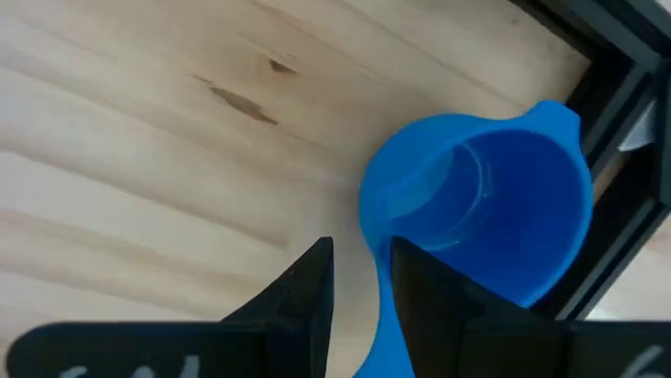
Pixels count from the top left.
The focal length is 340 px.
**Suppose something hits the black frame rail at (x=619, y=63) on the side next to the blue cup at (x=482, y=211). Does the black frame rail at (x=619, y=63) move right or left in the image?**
Right

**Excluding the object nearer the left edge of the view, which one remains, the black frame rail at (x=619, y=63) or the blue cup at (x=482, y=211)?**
The black frame rail

